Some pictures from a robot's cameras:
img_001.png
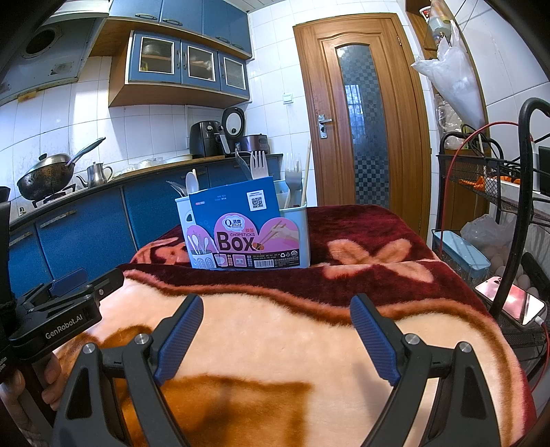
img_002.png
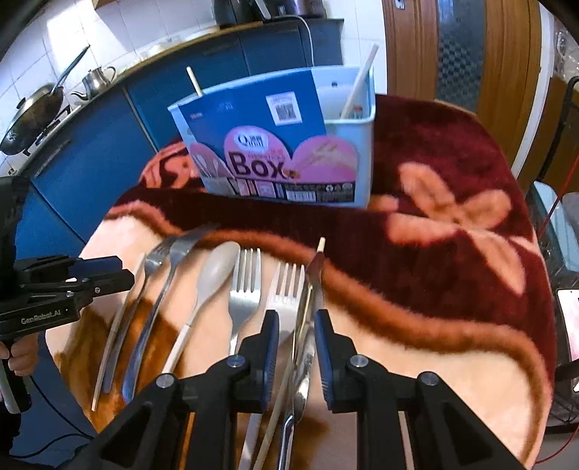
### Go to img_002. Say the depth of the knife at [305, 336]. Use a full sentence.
The camera is separated from the knife at [305, 336] by 0.141 meters.

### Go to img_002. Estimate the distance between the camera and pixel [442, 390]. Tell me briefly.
The picture puts pixel [442, 390] at a depth of 0.053 meters.

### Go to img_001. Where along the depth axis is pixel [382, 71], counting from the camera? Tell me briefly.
The camera's distance to pixel [382, 71] comes out to 0.963 meters.

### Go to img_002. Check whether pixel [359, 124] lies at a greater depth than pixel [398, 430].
yep

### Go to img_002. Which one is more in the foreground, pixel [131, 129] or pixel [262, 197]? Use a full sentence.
Between pixel [262, 197] and pixel [131, 129], the nearer to the camera turns out to be pixel [262, 197].

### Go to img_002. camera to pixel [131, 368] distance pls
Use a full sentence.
The estimated depth of pixel [131, 368] from the camera is 0.140 meters.

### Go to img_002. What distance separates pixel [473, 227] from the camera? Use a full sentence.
As far as I can tell, pixel [473, 227] is 0.177 meters from the camera.

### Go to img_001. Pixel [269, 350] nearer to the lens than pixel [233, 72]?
yep

